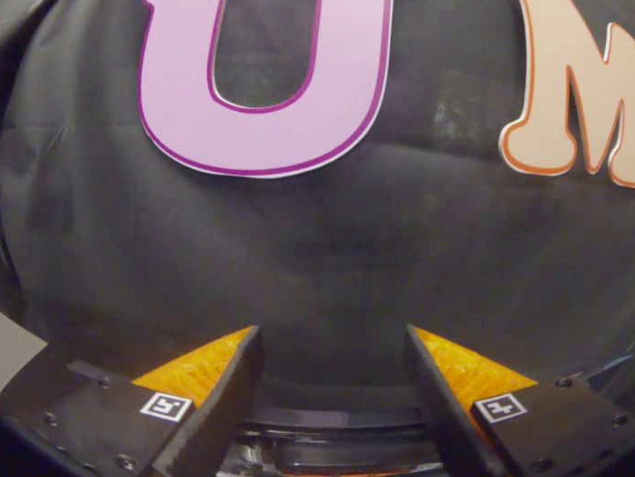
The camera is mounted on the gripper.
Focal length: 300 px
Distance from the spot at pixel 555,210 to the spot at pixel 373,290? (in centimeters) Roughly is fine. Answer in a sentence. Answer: I get 23 centimetres.
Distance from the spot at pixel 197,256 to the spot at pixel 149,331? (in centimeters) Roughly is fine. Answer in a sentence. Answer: I get 22 centimetres.
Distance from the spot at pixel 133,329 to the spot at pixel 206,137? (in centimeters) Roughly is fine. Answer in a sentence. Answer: I get 38 centimetres.
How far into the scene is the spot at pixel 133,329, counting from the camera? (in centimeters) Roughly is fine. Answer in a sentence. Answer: It's roughly 40 centimetres from the lens.
